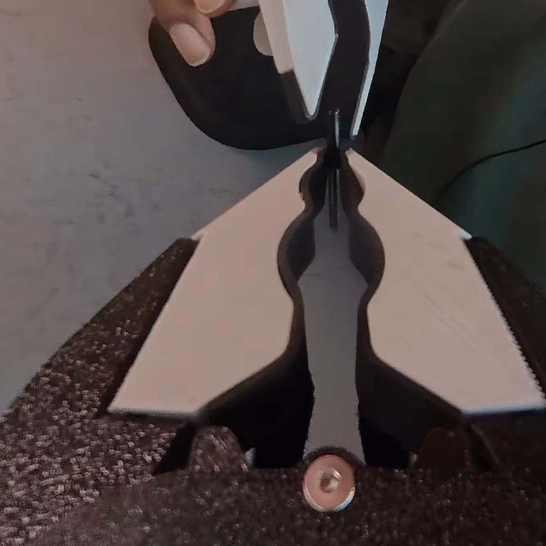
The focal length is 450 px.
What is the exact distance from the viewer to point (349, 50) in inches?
5.66

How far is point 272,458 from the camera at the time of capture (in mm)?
242

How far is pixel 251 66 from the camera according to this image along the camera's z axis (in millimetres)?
300

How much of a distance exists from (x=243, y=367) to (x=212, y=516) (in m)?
0.022

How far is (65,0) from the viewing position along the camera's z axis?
27.8 centimetres

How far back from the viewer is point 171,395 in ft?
0.238

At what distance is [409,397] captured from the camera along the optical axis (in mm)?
70

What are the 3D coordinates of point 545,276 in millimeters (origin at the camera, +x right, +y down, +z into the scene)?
(147, 2, 224)

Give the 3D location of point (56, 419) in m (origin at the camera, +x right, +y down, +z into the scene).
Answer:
(-0.029, 0.019, 0.072)

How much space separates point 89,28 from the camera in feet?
0.917

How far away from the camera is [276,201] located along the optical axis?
108mm

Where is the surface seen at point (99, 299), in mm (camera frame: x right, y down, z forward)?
(-80, 10, 234)

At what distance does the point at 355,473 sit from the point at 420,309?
3.2cm

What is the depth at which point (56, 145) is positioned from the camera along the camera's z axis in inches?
9.76
